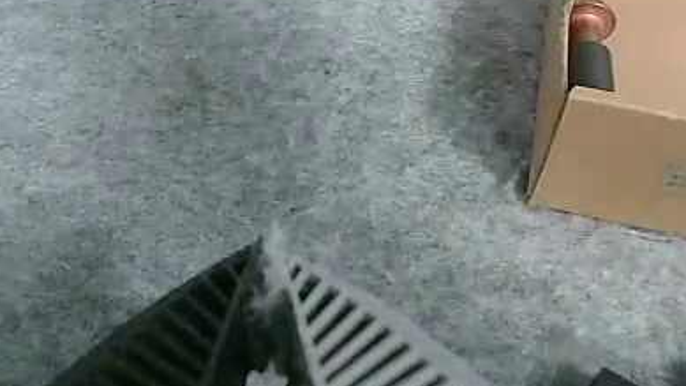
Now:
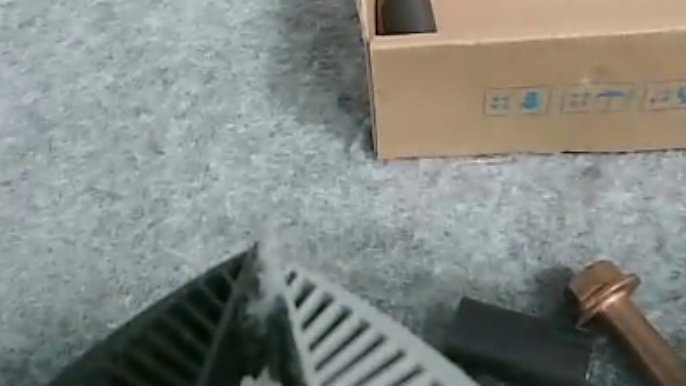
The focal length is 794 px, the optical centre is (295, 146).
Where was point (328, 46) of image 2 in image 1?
[494, 78]
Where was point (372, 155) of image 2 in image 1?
[524, 199]
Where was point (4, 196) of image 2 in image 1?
[155, 145]
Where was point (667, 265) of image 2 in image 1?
out of view
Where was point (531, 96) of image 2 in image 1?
out of view
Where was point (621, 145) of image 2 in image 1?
out of view
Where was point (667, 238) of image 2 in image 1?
out of view
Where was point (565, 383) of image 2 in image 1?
out of view
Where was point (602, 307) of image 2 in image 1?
out of view
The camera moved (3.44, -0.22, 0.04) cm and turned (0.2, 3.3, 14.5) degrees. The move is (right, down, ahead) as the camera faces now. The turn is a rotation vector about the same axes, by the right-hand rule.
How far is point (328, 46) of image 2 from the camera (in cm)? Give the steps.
In image 1: (494, 78)
Lens distortion: small
Without the rotation = (494, 78) rotated by (-0.2, -3.3, -14.5) degrees = (424, 40)
Shift in x = 424 - 328 = 96 px
Pixels from centre = 424 - 295 = 129 px
Depth = (focal length * move right - pixels from centre * move ahead) / shift = (794 * 3.44 - 129 * 0.04) / 96 = (2731.36 - 5.16) / 96 = 2726.2 / 96 = 28.4 cm
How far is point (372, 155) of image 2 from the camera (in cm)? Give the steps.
In image 1: (524, 199)
Lens distortion: small
Without the rotation = (524, 199) rotated by (-0.2, -3.3, -14.5) degrees = (482, 148)
Shift in x = 482 - 372 = 110 px
Pixels from centre = 482 - 295 = 187 px
Depth = (focal length * move right - pixels from centre * move ahead) / shift = (794 * 3.44 - 187 * 0.04) / 110 = (2731.36 - 7.48) / 110 = 2723.88 / 110 = 24.8 cm
